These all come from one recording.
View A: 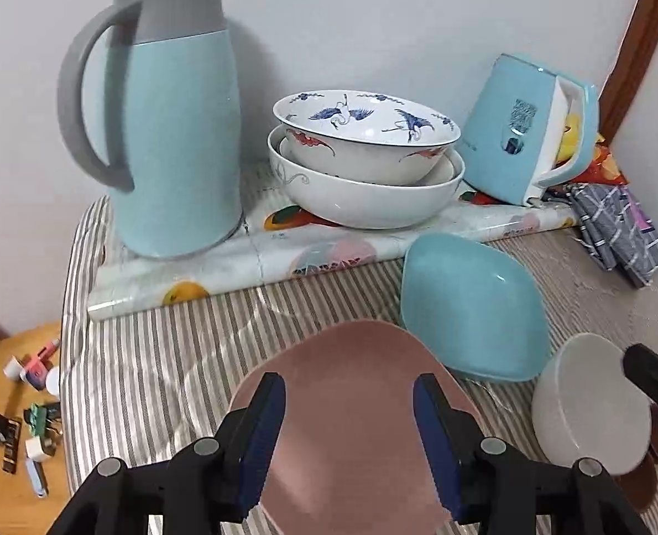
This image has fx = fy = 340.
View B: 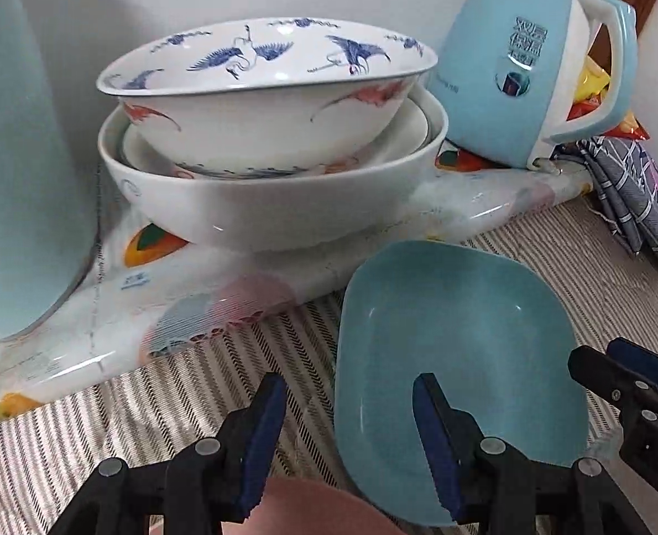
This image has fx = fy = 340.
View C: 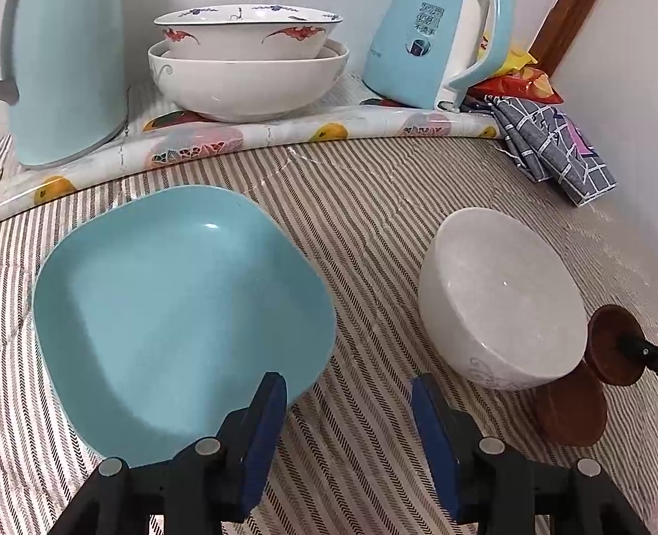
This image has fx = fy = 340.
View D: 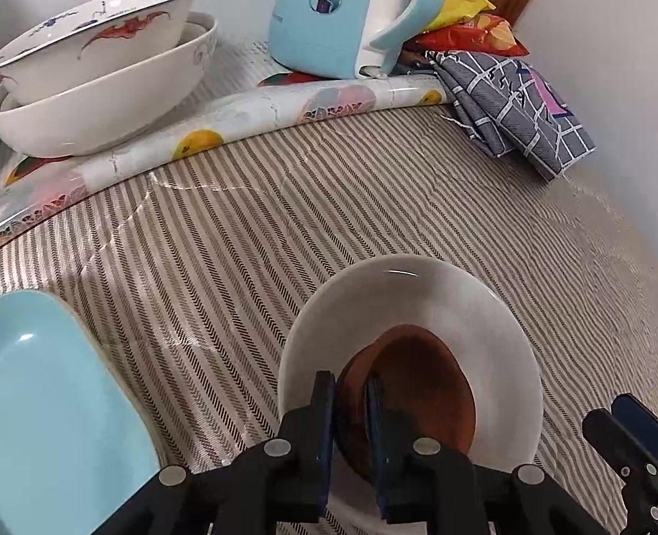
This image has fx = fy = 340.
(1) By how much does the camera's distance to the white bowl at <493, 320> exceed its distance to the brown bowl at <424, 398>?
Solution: 0.8 inches
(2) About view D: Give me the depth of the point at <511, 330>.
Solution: 5.8 inches
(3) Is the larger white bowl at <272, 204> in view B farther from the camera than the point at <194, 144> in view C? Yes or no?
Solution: no
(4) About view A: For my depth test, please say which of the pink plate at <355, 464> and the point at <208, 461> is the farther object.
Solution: the pink plate at <355, 464>
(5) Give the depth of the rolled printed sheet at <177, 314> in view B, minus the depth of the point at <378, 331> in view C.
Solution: -2.5 inches
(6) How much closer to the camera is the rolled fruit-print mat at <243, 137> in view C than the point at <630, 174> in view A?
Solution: 11.0 inches
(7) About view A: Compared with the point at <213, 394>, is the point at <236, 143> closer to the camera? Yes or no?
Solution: no
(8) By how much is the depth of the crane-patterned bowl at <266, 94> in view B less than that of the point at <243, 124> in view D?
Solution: 5.0 inches
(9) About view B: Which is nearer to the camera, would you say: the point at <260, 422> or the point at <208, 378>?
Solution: the point at <260, 422>
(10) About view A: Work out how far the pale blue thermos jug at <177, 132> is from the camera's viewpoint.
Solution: 8.2 inches
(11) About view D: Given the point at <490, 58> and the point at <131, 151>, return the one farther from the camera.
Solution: the point at <490, 58>
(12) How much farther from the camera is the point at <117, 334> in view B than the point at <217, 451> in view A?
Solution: 2.2 inches
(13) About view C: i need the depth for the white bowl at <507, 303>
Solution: 8.1 inches
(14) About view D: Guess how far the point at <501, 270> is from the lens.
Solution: 9.6 inches
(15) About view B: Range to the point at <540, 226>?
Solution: 10.1 inches
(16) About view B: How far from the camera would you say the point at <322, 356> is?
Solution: 6.5 inches
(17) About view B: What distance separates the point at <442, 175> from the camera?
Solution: 9.9 inches
